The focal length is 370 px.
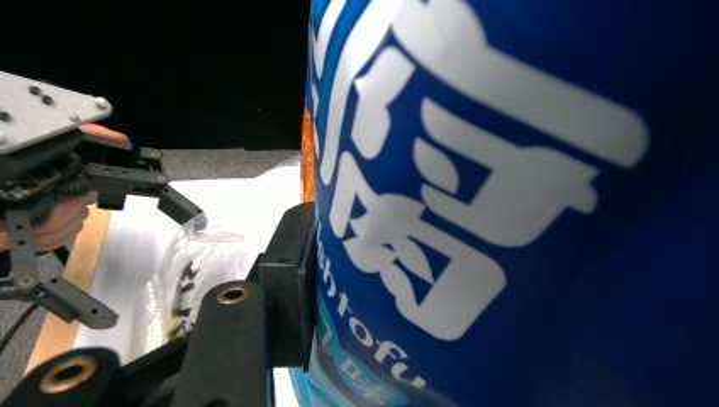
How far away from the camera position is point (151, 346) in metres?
0.178

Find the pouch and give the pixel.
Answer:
(524, 211)

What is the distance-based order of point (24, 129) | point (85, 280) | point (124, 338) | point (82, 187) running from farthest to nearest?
point (85, 280) > point (124, 338) > point (82, 187) > point (24, 129)

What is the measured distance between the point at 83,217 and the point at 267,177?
0.135 meters

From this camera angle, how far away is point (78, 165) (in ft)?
0.762

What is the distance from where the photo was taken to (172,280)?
23.6 centimetres

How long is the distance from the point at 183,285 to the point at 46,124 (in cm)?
13.1

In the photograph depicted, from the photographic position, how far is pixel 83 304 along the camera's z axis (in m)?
0.200

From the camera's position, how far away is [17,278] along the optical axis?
0.190m

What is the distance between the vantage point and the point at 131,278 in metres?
0.311

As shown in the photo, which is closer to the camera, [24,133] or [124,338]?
[24,133]

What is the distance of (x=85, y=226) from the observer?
354mm

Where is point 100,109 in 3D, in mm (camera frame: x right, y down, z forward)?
(-153, -56, 217)

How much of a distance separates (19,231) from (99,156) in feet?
0.229

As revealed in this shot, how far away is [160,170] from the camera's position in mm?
273

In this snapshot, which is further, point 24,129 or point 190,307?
point 190,307

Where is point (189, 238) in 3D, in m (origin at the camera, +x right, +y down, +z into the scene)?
(-0.113, 0.023, 0.245)

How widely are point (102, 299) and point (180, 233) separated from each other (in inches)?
4.73
